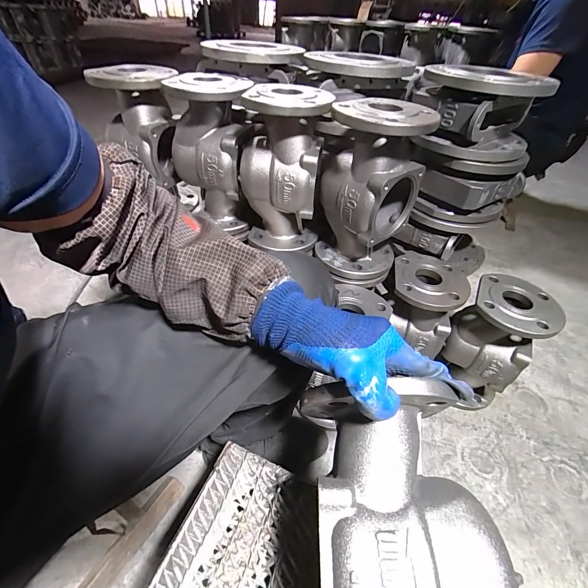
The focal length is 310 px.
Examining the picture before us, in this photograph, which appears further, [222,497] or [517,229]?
[517,229]

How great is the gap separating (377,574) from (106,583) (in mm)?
476

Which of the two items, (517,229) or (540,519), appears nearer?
(540,519)

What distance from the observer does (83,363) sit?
293 millimetres

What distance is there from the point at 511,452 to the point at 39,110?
869mm

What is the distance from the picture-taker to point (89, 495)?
0.973ft

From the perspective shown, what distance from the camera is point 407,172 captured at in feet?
1.61

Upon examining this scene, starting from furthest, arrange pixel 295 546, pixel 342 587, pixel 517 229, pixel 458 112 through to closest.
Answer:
pixel 517 229 → pixel 458 112 → pixel 295 546 → pixel 342 587

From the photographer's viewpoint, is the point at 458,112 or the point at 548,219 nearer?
the point at 458,112

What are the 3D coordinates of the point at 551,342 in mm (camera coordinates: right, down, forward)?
(706, 134, 860)

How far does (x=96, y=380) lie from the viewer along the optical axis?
0.961 ft

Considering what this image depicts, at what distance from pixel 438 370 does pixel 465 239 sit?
23.72 inches

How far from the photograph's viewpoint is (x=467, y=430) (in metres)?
0.68

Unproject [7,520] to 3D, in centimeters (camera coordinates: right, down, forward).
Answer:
(-23.7, 18.8, 26.0)

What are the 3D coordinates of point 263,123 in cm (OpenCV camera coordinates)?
(-6.2, -34.3, 63.3)

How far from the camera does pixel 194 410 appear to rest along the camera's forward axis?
30.8 cm

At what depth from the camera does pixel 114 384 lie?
295mm

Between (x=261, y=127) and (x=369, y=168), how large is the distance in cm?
27.5

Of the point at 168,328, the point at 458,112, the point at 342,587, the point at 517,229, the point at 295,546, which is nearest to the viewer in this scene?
the point at 342,587

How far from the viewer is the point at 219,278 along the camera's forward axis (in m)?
0.26

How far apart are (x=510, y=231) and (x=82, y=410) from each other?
151.6 centimetres

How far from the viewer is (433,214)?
24.96 inches

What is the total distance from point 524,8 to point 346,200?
123.9 cm
